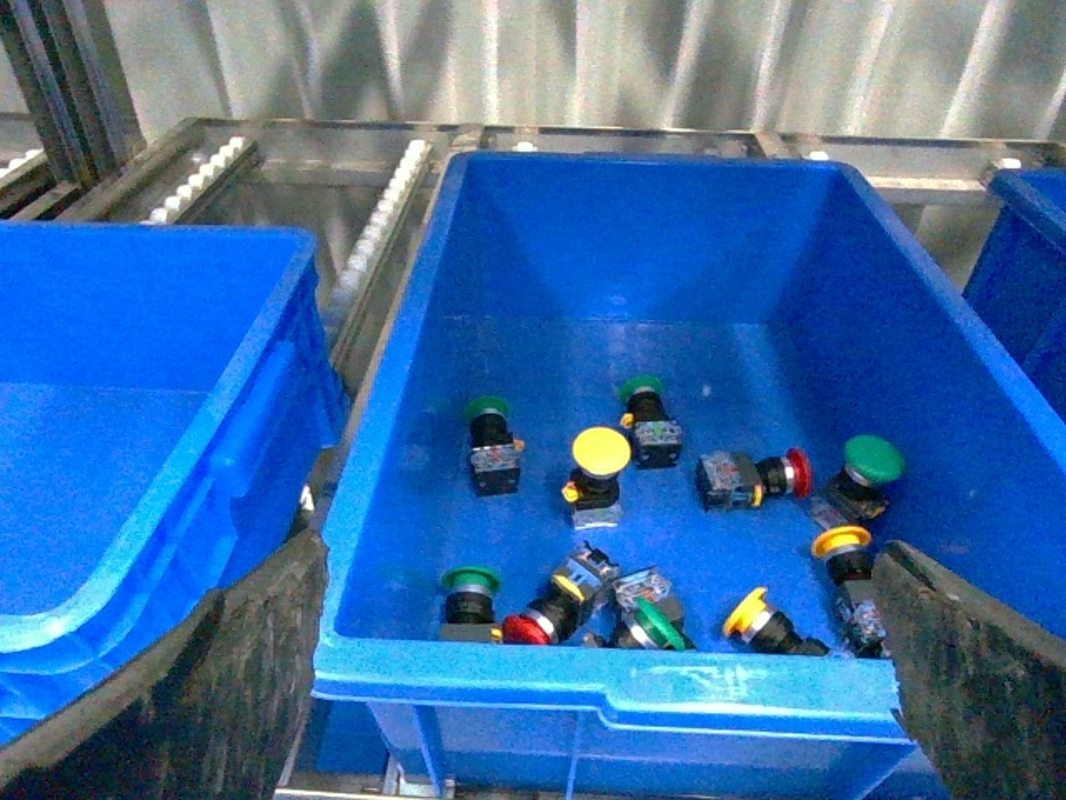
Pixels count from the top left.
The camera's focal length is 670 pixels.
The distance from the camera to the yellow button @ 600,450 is 19.1 inches.
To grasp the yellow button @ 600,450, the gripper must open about 1.7 inches.
